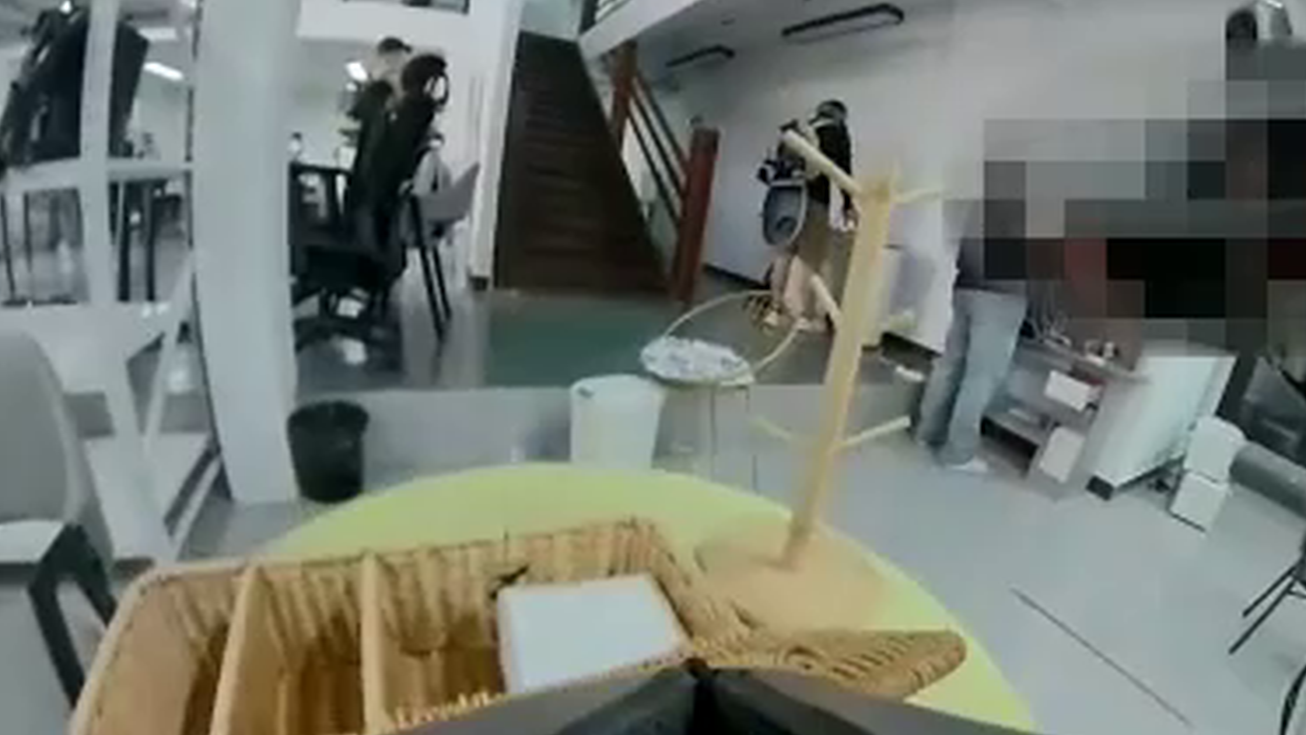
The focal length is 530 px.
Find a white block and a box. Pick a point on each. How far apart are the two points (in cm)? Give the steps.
White block: pixel (589, 631), depth: about 27.2 cm
Box: pixel (274, 659), depth: about 23.0 cm
Gap in the image plane: about 17.4 cm
Depth gap = 27.2 - 23.0 = 4.2 cm
Total distance = sqrt(gap in the image plane^2 + depth gap^2) = sqrt(17.4^2 + 4.2^2) = 17.9 cm
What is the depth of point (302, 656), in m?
0.253
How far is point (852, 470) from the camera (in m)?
2.384
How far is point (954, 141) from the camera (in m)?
3.208
